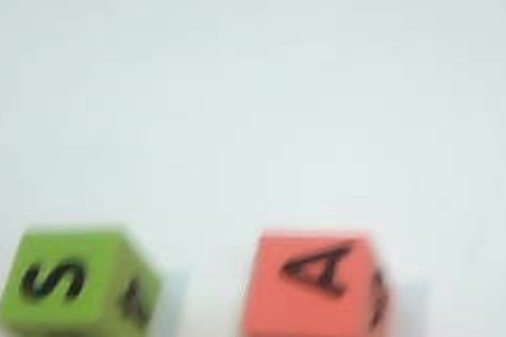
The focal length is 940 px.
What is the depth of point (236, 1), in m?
0.584
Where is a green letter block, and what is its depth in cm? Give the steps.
Location: (80, 294)
Edges: (3, 296), (157, 296)
Span in the image = 157 - 3 = 154 px
Actual span ≈ 7.1 cm
Depth = focal length · actual span / span in the image = 940 · 7.1 / 154 = 43.3 cm
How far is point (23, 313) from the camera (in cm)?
41.5
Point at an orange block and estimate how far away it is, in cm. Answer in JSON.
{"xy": [315, 304], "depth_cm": 38.4}
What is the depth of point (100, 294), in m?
0.411
